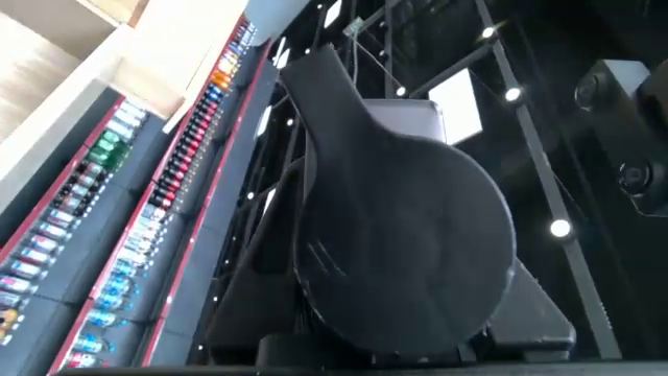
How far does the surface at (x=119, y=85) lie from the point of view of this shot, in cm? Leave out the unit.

88.1

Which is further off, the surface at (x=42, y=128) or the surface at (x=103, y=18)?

surface at (x=103, y=18)

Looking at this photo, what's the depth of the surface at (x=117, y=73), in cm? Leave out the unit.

84.6

